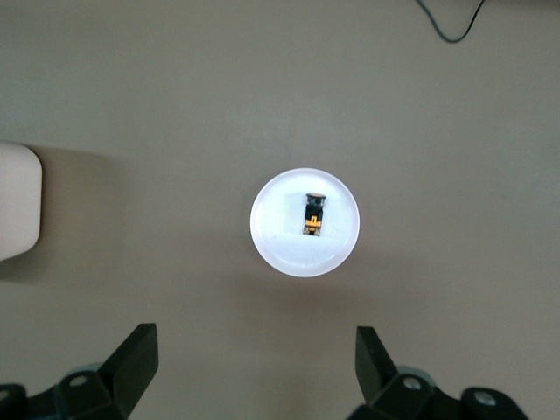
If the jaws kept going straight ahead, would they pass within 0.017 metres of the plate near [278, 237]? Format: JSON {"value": false}
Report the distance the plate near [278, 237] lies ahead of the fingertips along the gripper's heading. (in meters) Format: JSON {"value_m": 0.43}
